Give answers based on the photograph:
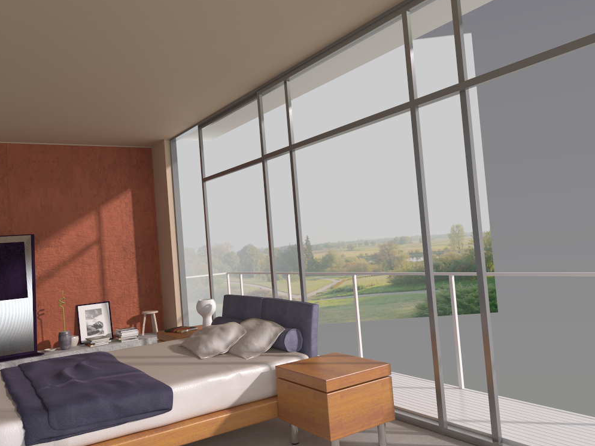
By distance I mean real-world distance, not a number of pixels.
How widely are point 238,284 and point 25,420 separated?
22.0m

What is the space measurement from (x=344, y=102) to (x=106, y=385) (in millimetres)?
22435

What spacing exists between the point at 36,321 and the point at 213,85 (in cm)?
429

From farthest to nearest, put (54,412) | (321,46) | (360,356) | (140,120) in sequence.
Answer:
(140,120) → (360,356) → (321,46) → (54,412)

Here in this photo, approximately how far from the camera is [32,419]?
10.1 feet

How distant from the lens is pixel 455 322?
4624mm

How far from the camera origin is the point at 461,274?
14.9 ft

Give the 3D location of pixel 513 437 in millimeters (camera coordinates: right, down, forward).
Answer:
(1410, 1396, 3460)

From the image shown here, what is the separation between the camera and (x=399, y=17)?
4004mm

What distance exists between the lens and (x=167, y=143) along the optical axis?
7952mm

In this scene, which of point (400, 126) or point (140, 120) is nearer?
point (140, 120)

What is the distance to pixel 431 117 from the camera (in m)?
24.2

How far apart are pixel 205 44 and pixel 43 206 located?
4.35 metres

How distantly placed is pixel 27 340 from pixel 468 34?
23.0m

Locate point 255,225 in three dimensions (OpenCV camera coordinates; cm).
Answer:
(-198, 11, 2494)

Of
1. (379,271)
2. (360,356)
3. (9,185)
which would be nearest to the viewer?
(360,356)

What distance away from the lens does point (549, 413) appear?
3.84 meters

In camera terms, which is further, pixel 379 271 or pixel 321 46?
pixel 379 271

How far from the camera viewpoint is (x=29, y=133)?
6.94 meters

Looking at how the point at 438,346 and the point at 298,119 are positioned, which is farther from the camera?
the point at 298,119

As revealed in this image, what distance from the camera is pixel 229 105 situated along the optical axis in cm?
629

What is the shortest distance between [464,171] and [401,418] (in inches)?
840

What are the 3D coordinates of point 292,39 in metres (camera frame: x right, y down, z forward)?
(-0.04, -1.54, 4.45)
